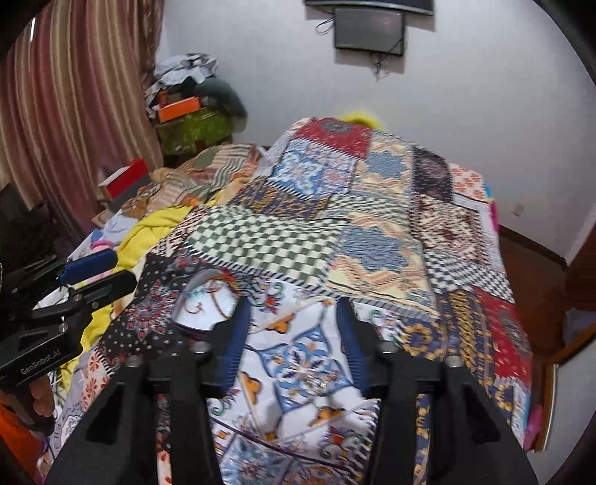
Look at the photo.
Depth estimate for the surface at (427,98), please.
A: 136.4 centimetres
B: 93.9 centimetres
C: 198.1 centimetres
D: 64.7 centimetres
B: 93.9 centimetres
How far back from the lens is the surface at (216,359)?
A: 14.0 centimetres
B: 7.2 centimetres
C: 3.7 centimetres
B: 7.2 centimetres
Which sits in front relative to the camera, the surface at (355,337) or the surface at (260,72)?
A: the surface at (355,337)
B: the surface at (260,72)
A: the surface at (355,337)
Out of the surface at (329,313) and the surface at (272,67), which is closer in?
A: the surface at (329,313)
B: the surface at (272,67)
A: the surface at (329,313)
